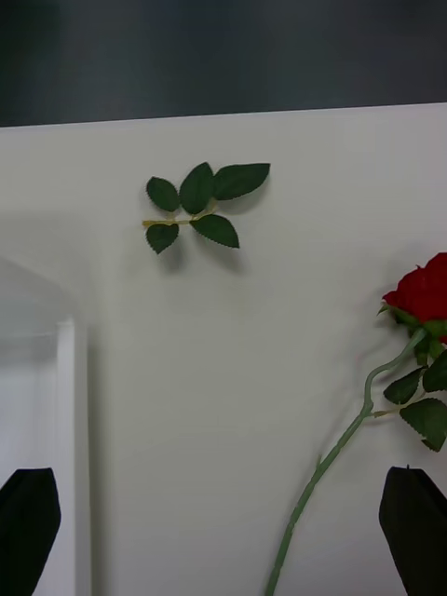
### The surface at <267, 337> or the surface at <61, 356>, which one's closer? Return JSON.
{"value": "surface at <61, 356>"}

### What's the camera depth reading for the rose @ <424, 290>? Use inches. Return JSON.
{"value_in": 11.4}

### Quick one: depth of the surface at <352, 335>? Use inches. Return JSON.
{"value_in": 12.9}

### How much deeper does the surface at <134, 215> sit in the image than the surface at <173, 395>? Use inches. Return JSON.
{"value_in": 1.8}

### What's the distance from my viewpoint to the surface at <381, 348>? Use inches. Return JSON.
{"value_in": 12.8}

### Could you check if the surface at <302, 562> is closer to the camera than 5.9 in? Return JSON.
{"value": false}

